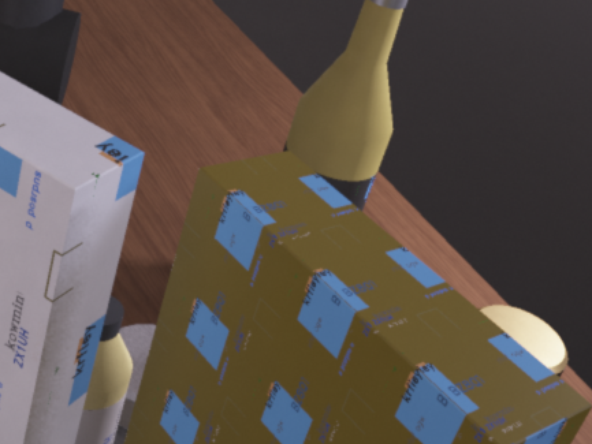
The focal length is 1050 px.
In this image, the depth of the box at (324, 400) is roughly 46cm.
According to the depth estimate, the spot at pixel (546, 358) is 76cm from the camera.
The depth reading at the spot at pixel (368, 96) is 78cm.
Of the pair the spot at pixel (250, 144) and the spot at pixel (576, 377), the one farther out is the spot at pixel (250, 144).
